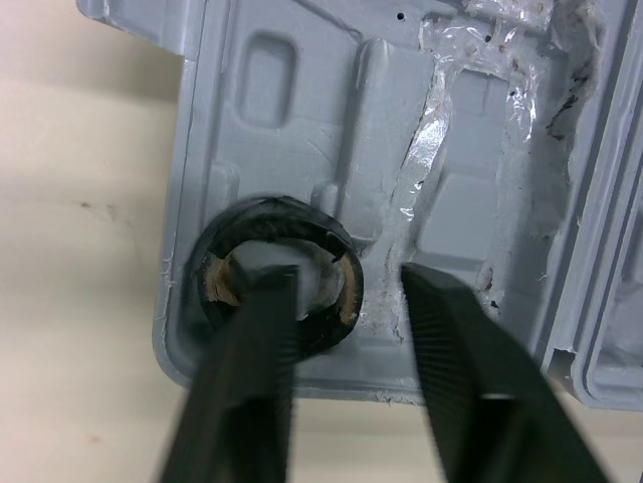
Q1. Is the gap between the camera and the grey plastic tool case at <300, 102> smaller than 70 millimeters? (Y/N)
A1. N

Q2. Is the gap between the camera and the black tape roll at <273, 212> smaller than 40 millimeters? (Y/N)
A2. N

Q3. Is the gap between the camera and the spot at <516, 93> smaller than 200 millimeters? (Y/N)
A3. Y

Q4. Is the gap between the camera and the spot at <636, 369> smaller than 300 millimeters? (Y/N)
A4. Y

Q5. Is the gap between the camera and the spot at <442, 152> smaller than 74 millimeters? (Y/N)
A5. N

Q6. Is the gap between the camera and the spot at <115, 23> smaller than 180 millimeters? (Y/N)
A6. Y

